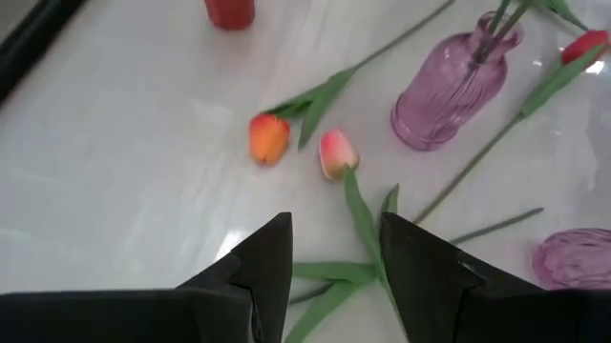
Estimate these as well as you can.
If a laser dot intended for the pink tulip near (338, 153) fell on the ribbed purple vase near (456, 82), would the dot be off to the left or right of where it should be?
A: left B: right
B
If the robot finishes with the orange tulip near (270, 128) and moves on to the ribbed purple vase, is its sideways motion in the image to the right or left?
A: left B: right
B
